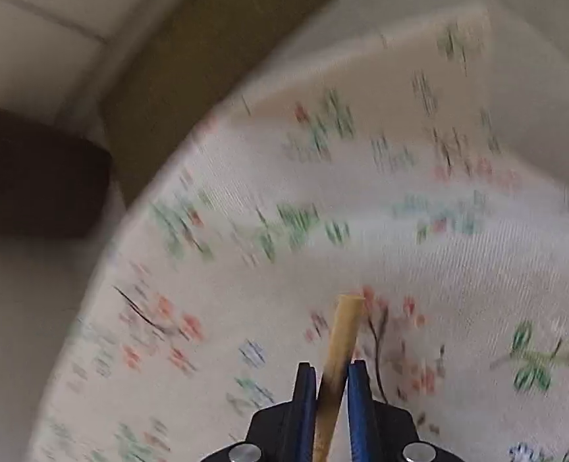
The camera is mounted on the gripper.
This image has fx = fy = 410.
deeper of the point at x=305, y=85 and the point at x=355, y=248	The point at x=305, y=85.
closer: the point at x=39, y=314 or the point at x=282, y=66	The point at x=282, y=66.
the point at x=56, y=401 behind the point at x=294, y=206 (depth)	9.2 cm.
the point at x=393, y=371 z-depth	11.5 cm.
